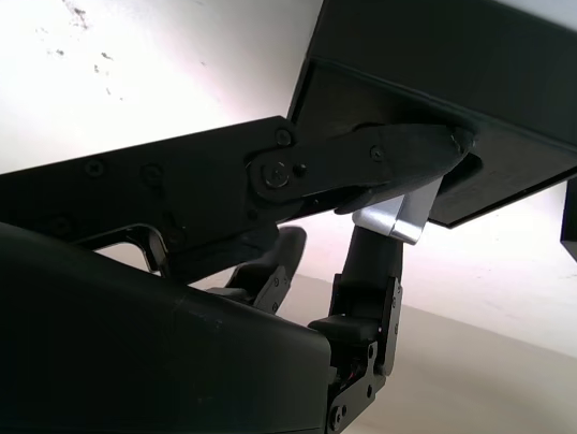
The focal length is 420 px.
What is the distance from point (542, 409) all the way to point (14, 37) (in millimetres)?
1207

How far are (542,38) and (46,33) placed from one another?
20.4 cm

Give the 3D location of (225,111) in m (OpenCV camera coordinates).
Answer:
(-0.033, -0.055, 0.224)

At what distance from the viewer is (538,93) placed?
0.12 meters

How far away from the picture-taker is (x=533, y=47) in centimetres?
12.8

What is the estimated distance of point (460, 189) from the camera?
0.16 meters

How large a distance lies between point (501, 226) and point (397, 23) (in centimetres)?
21.6

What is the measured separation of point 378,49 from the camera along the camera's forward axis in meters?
0.12

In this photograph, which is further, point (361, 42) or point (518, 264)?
point (518, 264)

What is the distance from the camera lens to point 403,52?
120 millimetres

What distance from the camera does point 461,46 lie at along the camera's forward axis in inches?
4.89

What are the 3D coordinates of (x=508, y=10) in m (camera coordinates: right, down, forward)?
(0.069, -0.065, 0.130)

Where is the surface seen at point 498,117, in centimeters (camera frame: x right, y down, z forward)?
(6.1, -2.9, 12.0)

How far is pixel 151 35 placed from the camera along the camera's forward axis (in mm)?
178

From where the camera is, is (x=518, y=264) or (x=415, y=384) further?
(x=415, y=384)

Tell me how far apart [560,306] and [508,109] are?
0.47 meters

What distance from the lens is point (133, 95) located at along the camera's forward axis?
0.23 meters

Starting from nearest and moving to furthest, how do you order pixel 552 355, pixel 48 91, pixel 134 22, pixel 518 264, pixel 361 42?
pixel 361 42
pixel 134 22
pixel 48 91
pixel 518 264
pixel 552 355

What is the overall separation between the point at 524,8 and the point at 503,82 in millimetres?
31

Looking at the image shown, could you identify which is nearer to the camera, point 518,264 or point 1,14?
point 1,14

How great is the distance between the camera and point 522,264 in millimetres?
373

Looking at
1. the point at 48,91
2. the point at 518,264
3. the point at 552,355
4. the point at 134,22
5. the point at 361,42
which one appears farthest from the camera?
the point at 552,355
